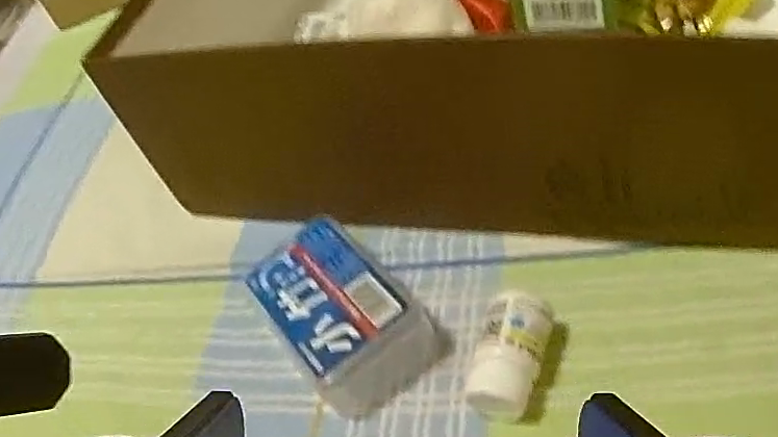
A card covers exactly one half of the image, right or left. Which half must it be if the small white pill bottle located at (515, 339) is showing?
left
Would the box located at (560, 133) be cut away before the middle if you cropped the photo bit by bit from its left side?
no
